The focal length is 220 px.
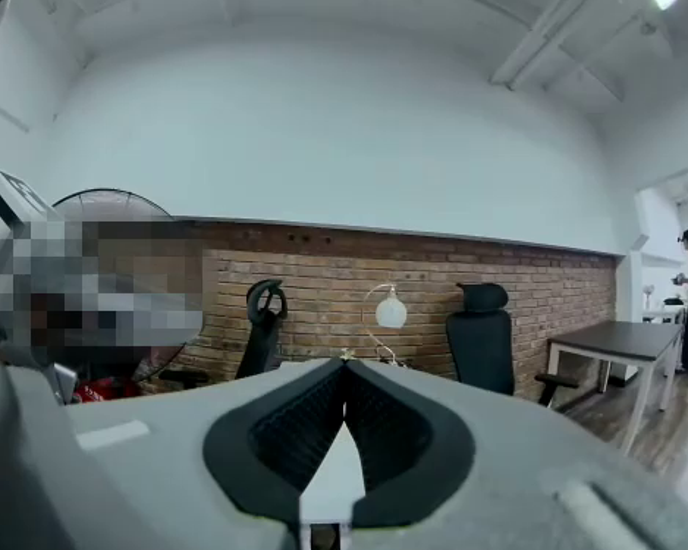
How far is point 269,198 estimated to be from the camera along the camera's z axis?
984mm

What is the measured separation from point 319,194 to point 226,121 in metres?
0.695

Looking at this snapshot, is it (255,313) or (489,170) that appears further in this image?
(489,170)

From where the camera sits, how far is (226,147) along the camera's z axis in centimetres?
96.6

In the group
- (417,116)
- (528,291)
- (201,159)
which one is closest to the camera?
(201,159)

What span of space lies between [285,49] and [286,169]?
3.145 ft

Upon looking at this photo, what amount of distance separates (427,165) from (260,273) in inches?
42.01

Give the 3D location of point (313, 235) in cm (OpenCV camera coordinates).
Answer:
(-16.2, -20.6, 113.7)

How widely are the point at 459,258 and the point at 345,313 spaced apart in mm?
736

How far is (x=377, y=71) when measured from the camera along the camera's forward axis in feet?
3.485

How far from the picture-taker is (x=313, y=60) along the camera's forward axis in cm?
102.1

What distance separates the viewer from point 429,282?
1.189 metres

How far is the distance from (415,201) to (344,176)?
0.387 metres

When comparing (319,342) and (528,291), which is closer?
(319,342)

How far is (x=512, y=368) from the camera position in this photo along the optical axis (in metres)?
1.021

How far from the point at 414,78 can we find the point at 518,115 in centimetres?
90.4

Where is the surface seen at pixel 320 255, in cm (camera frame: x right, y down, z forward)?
(-12.2, -9.8, 113.9)

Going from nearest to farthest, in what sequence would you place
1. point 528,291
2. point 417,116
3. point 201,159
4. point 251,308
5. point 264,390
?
point 264,390
point 251,308
point 201,159
point 417,116
point 528,291

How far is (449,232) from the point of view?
107.0cm

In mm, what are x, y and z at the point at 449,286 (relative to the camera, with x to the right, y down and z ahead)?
(604, 75, 1201)

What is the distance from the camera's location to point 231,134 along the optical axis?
96.9cm

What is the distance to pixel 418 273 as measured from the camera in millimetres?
1185
